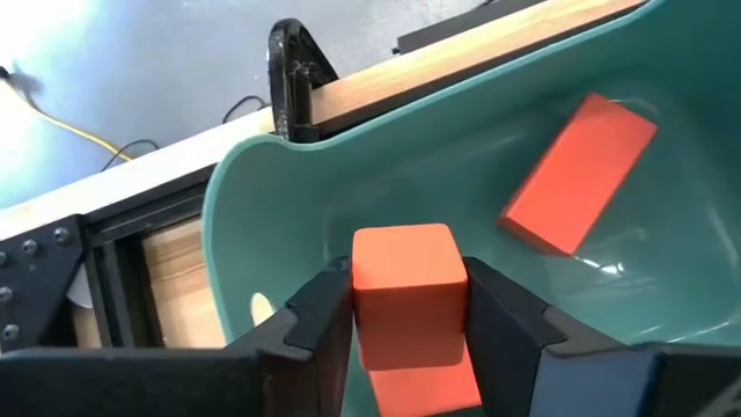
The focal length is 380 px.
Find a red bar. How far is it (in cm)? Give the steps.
Position in the image: (579, 174)
Edges: (546, 153), (611, 197)
Size in the image = √((611 − 546)² + (197 − 153)²) = 78 px
Physical size ≈ 2.9 cm
Distance = focal length × physical size ÷ size in the image = 380 × 2.9 ÷ 78 = 14.1 cm
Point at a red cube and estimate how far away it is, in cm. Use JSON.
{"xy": [408, 276], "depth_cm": 9.1}
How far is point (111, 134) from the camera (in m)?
1.23
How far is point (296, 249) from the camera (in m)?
0.17
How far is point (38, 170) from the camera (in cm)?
126.5
